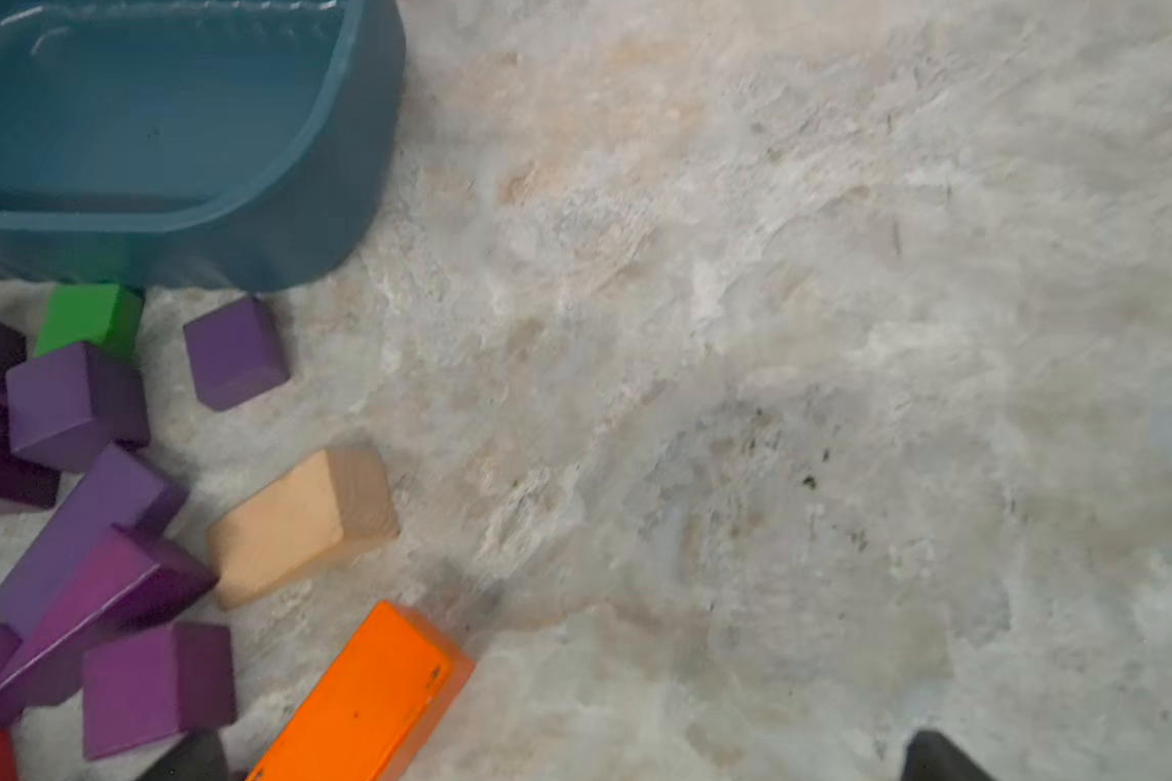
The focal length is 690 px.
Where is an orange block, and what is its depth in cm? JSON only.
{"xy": [357, 734], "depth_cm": 20.6}
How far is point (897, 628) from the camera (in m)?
0.228
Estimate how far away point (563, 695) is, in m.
0.230
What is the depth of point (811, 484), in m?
0.246
